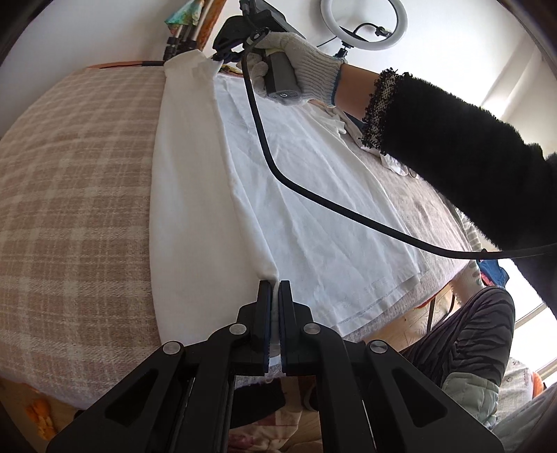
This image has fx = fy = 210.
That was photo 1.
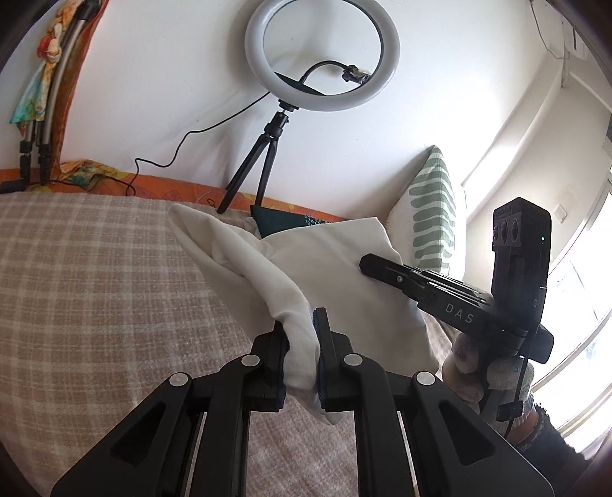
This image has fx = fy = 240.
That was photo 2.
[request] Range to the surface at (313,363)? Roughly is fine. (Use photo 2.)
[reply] 80 mm
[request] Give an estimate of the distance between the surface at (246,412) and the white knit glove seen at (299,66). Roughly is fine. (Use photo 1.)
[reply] 592 mm
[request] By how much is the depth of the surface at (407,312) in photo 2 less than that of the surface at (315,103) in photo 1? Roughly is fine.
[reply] 332 mm
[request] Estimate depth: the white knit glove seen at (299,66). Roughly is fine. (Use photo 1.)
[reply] 187 mm
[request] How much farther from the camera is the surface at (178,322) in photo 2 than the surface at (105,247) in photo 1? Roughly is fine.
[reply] 111 mm
